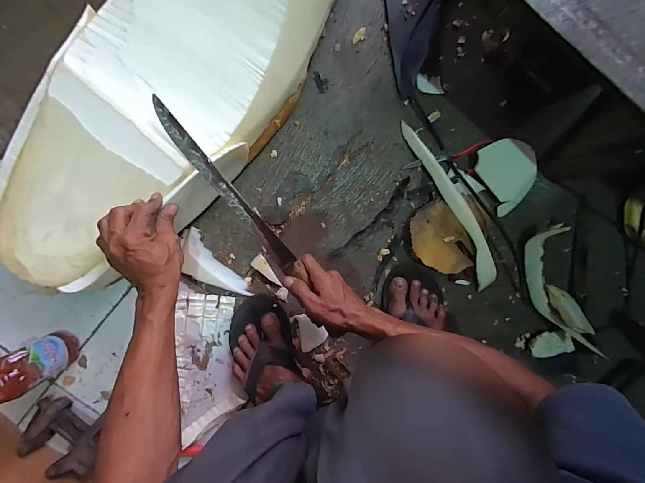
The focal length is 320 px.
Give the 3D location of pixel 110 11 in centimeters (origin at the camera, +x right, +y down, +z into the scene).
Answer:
(-28.9, -31.4, 44.1)

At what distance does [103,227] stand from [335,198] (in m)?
0.356

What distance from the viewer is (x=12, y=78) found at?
21.62 inches

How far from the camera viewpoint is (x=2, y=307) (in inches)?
22.29

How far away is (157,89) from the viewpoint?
449 mm

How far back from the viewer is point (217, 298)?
0.585m

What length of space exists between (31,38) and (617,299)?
1.152m

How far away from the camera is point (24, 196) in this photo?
1.519 ft

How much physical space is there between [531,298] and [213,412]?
636 mm

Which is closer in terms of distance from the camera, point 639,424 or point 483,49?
point 639,424

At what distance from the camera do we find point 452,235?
1.869 ft

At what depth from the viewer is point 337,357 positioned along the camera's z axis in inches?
24.40

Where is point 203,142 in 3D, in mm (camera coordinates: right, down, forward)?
(-170, -142, 461)

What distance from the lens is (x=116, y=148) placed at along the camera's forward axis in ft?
1.465

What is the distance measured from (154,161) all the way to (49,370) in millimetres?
374

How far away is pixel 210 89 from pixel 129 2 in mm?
150

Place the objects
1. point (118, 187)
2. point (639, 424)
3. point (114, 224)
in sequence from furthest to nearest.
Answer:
point (118, 187) → point (114, 224) → point (639, 424)

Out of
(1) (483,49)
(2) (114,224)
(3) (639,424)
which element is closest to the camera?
(3) (639,424)

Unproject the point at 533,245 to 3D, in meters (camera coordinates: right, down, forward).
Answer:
(0.373, 0.006, 0.570)

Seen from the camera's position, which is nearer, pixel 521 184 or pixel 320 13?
pixel 320 13

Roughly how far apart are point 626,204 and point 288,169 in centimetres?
61.4

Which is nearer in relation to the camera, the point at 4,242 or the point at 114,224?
the point at 114,224

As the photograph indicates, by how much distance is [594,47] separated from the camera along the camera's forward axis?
33.7cm
